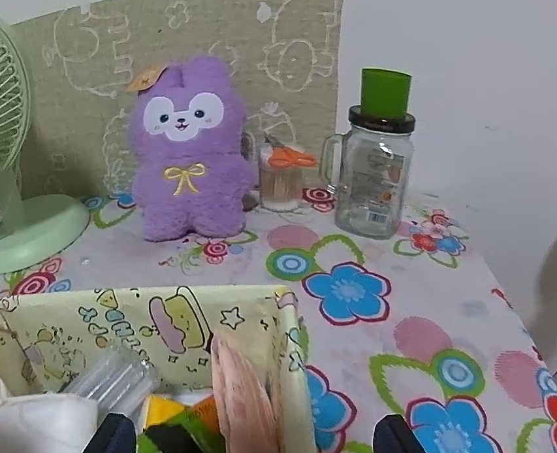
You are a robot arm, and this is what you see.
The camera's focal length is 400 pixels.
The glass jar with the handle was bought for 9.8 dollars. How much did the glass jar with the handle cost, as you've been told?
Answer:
The glass jar with the handle cost 9.8 dollars.
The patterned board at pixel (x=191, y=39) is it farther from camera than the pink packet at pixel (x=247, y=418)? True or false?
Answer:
True.
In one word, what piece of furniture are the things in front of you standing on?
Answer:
Table.
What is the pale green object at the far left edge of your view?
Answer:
An electric fan.
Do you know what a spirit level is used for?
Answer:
A spirit level is used to check whether a surface is perfectly horizontal or vertical.
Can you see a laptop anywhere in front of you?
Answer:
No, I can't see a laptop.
